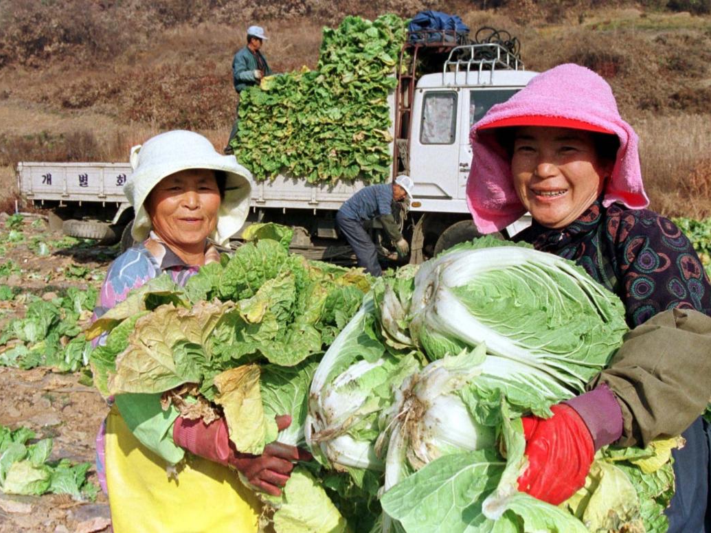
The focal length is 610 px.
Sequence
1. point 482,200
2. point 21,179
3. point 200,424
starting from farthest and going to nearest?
point 21,179 → point 482,200 → point 200,424

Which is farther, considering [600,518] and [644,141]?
[644,141]

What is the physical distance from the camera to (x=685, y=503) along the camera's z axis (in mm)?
1769

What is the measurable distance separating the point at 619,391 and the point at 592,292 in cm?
33

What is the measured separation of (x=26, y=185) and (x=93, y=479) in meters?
11.2

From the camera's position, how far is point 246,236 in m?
2.32

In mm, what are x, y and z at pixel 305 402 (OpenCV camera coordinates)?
(-168, 457, 2037)

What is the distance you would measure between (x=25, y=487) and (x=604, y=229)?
426 cm

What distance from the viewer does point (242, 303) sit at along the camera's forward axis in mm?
1874

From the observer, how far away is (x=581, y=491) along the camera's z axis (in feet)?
4.93

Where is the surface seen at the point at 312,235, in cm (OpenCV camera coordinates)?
(-83, -59, 1172)

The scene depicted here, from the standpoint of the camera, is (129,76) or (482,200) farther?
(129,76)

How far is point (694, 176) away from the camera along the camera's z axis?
13.8 meters

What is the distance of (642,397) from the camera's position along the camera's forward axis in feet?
4.78

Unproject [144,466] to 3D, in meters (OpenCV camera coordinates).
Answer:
(-0.74, 0.70, 2.15)

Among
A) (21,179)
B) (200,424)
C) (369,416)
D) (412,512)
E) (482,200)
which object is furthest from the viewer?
(21,179)

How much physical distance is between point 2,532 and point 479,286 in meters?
3.79

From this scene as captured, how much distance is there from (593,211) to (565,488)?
3.16 feet

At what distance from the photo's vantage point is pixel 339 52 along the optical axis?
10954mm

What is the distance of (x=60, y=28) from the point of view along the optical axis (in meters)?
44.4

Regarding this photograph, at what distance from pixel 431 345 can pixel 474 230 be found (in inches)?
334

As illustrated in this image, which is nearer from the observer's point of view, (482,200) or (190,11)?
(482,200)

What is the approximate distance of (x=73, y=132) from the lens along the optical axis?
30.1m
